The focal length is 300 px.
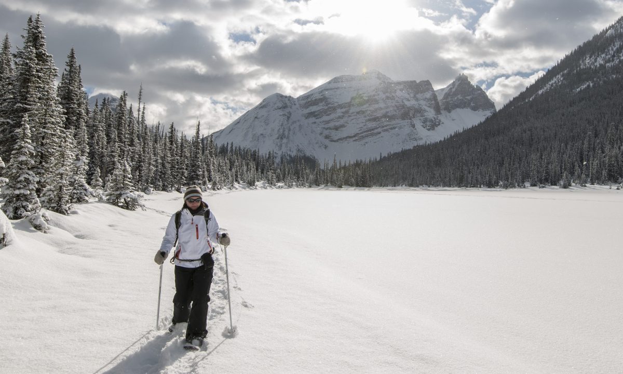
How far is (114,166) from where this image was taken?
73.6 ft

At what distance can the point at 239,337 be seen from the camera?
4.62m

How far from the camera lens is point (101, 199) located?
80.2ft

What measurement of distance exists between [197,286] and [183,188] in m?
60.2

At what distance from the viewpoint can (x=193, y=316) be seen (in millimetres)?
4465

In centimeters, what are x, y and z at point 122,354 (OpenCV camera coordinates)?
(-247, 219, 395)

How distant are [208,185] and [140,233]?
61235mm

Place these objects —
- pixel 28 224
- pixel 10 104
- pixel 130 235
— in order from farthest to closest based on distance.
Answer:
pixel 10 104, pixel 130 235, pixel 28 224

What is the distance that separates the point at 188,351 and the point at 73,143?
19685mm

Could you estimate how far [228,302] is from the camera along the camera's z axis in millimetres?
5223

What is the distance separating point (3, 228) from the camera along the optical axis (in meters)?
6.86

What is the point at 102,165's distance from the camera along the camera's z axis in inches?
1724

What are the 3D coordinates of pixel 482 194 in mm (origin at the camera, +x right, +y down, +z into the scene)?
(40550, 1666, 71625)

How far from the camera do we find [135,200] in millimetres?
21641

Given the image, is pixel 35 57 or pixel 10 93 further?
pixel 10 93

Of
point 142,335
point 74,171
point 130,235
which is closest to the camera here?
point 142,335

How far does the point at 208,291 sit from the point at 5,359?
2.35m

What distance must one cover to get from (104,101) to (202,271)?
241ft

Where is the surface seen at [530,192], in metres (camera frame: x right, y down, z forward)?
(54.75, 1.36, 75.38)

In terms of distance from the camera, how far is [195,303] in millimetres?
4547

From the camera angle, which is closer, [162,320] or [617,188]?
[162,320]

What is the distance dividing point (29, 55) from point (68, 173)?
44.4ft

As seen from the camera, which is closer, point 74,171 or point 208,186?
point 74,171
